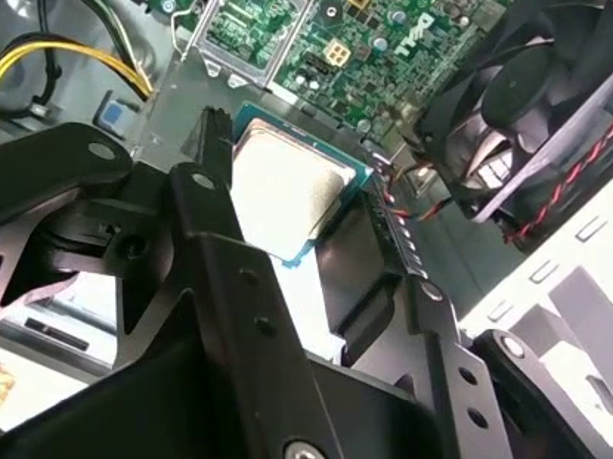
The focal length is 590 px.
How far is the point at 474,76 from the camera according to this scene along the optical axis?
28.0 cm

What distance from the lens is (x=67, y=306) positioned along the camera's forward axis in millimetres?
229

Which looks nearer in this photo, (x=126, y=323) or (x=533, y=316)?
(x=126, y=323)

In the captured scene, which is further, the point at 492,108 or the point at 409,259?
the point at 492,108

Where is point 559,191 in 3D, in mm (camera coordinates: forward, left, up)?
(214, -87, 13)

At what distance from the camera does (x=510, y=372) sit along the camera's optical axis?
0.12m

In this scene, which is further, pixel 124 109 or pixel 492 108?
pixel 124 109

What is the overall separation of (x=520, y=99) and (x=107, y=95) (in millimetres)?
228

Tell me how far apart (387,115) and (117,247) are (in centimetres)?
26.2

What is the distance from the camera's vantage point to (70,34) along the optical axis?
1.037 ft

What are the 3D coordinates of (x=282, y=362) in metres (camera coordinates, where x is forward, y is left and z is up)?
(0.077, 0.003, -0.017)

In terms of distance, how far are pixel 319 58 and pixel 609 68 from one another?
0.16m

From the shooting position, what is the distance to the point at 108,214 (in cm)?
10.4

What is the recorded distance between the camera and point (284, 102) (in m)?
0.34

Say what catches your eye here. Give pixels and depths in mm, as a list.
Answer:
- black fan (551, 90): 230 mm
- cpu (294, 186): 159 mm

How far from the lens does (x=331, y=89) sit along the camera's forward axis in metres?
0.34

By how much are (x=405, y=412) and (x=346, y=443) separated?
1.5 centimetres

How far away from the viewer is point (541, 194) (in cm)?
21.9
